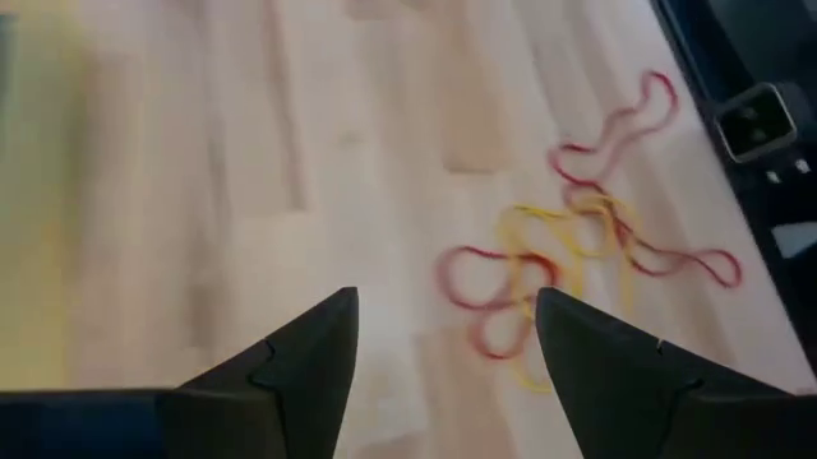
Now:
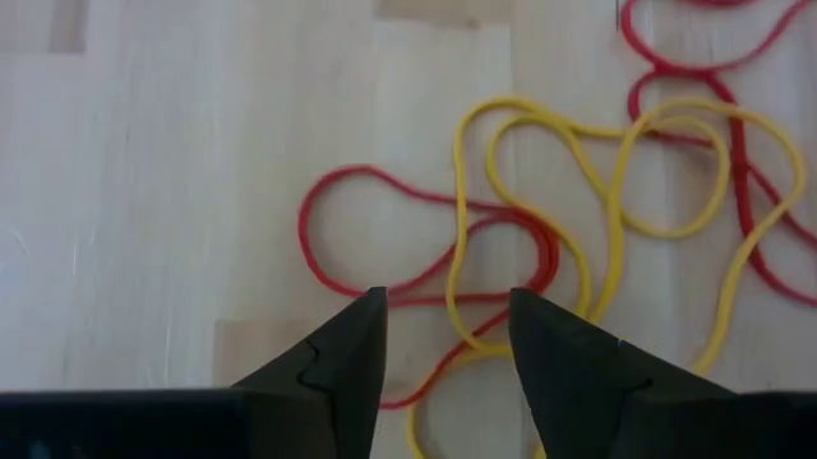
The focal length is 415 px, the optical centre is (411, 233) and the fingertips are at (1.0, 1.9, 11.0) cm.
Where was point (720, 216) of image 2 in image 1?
[613, 243]
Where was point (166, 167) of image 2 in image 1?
[372, 262]
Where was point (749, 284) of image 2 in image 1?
[634, 272]
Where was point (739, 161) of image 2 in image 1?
[614, 219]
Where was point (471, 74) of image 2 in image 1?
[497, 195]
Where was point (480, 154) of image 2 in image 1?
[512, 232]
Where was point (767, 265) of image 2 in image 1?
[638, 262]
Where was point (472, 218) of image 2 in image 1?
[518, 263]
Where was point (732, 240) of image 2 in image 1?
[620, 253]
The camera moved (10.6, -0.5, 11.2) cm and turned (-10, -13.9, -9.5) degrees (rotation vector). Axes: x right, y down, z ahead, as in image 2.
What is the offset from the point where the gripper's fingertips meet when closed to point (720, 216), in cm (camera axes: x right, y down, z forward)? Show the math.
Same point in image 1: (613, 243)
Lens distortion: small
With the camera's turn undone = (613, 243) rotated by (10, 13.9, 9.5) degrees = (759, 214)
Shift in x = 759 − 720 = 39 px
Pixels from centre = 759 − 411 = 348 px
Depth = (focal length × move right − pixels from centre × move ahead) ÷ shift = (415 × 10.6 − 348 × 11.2) ÷ 39 = (4399 − 3897.6) ÷ 39 = 501.4 ÷ 39 = 12.9 cm
Right of the camera ≈ 9.8 cm
Down from the camera ≈ -0.6 cm
Offset = (right, down, depth) − fingertips = (9.8, -0.6, 12.9) − (1.0, 1.9, 11.0) = (8.8, -2.5, 1.9) cm
Between the fingers? no
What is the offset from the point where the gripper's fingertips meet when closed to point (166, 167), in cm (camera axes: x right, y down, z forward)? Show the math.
Same point in image 1: (372, 262)
Lens distortion: small
With the camera's turn undone = (372, 262) rotated by (10, 13.9, 9.5) degrees = (475, 191)
Shift in x = 475 − 166 = 309 px
Pixels from centre = 475 − 411 = 64 px
Depth = (focal length × move right − pixels from centre × move ahead) ÷ shift = (415 × 10.6 − 64 × 11.2) ÷ 309 = (4399 − 716.8) ÷ 309 = 3682.2 ÷ 309 = 11.9 cm
Right of the camera = (x − centre x) × depth ÷ focal length = (166 − 411) × 11.9 ÷ 415 = -7.0 cm
Down from the camera = (y − centre y) × depth ÷ focal length = (167 − 233) × 11.9 ÷ 415 = -1.9 cm
Offset = (right, down, depth) − fingertips = (-7.0, -1.9, 11.9) − (1.0, 1.9, 11.0) = (-8.0, -3.8, 0.9) cm
Between the fingers? no
